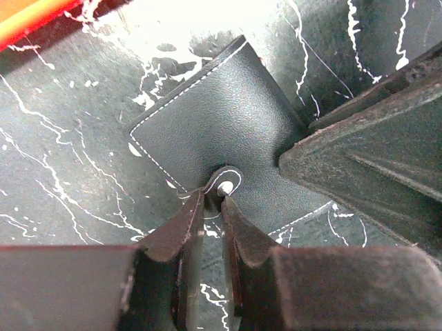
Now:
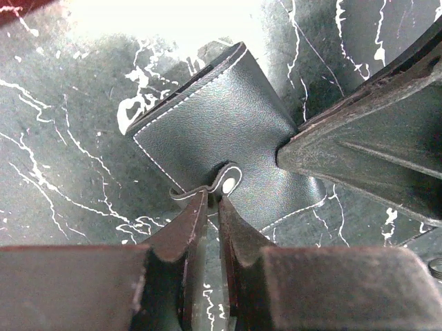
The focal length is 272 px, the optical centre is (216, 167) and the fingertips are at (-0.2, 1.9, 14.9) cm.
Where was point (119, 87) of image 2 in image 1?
[128, 111]
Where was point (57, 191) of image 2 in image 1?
[77, 205]
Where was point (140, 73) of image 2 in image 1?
[146, 97]
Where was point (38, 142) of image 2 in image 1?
[58, 162]
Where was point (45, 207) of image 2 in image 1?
[68, 219]
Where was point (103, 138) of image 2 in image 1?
[115, 158]
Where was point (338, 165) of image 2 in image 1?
[345, 183]
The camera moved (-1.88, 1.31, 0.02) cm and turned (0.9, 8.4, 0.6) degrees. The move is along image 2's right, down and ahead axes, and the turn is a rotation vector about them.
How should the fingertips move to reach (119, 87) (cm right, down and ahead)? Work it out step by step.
Same point in image 1: (128, 111)
Lens distortion: small
Corrected for the turn = (128, 111) rotated by (-0.9, -8.4, -0.6) degrees = (81, 113)
Parallax in x = 81 - 119 = -38 px
Pixels from centre = 81 - 216 = -135 px
Depth = (focal length * move right - pixels from centre * move ahead) / parallax = (272 * (-1.88) - (-135) * 0.02) / (-38) = (-511.36 - (-2.7)) / (-38) = -508.66 / (-38) = 13.4 cm
Right of the camera = (x - centre x) * depth / focal length = (119 - 216) * 13.4 / 272 = -4.8 cm
Down from the camera = (y - centre y) * depth / focal length = (87 - 167) * 13.4 / 272 = -3.9 cm
From the fingertips = (right, down, depth) - fingertips = (-4.8, -3.9, 13.4) - (-0.2, 1.9, 14.9) = (-4.6, -5.8, -1.5) cm
If I closed now, would that point be between the fingertips? no
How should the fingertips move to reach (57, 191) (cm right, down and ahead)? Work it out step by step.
Same point in image 1: (77, 205)
Lens distortion: small
Corrected for the turn = (77, 205) rotated by (-0.9, -8.4, -0.6) degrees = (22, 215)
Parallax in x = 22 - 57 = -35 px
Pixels from centre = 22 - 216 = -194 px
Depth = (focal length * move right - pixels from centre * move ahead) / parallax = (272 * (-1.88) - (-194) * 0.02) / (-35) = (-511.36 - (-3.88)) / (-35) = -507.48 / (-35) = 14.5 cm
Right of the camera = (x - centre x) * depth / focal length = (57 - 216) * 14.5 / 272 = -8.5 cm
Down from the camera = (y - centre y) * depth / focal length = (191 - 167) * 14.5 / 272 = 1.3 cm
From the fingertips = (right, down, depth) - fingertips = (-8.5, 1.3, 14.5) - (-0.2, 1.9, 14.9) = (-8.3, -0.6, -0.4) cm
If I closed now, would that point be between the fingertips? no
